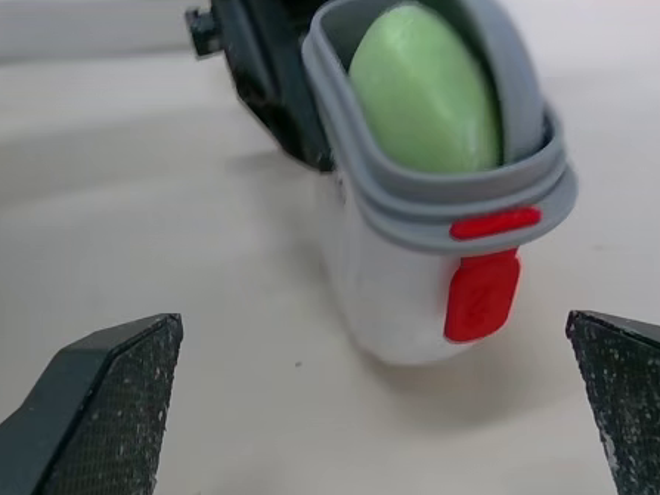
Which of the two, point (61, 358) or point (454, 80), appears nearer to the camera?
point (61, 358)

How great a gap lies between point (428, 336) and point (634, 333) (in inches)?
2.81

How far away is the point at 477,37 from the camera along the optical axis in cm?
12.5

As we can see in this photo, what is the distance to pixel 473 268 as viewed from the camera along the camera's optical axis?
0.13m

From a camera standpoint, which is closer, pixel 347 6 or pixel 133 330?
pixel 133 330

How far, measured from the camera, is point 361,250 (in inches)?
5.60

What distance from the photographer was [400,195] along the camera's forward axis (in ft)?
0.40

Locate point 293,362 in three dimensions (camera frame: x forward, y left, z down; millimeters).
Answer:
(184, 12, 37)

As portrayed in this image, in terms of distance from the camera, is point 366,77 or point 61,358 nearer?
point 61,358

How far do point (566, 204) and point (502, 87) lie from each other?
29 mm

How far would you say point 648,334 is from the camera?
83 millimetres

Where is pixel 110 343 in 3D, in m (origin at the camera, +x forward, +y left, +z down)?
(0.077, 0.030, 0.013)

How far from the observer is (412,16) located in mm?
133

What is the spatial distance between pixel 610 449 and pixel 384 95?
8.4 cm

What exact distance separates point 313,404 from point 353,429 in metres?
0.01

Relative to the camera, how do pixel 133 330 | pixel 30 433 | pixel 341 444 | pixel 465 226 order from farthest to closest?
pixel 341 444, pixel 465 226, pixel 133 330, pixel 30 433

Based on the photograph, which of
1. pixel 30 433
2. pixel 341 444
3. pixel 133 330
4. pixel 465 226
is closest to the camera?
pixel 30 433

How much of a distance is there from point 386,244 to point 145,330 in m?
0.06

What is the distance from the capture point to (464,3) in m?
0.13

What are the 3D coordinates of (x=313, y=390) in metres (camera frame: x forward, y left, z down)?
(0.177, 0.005, 0.045)

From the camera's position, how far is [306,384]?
0.18 metres

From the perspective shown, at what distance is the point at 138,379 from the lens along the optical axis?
80 mm

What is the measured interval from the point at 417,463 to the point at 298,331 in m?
0.06
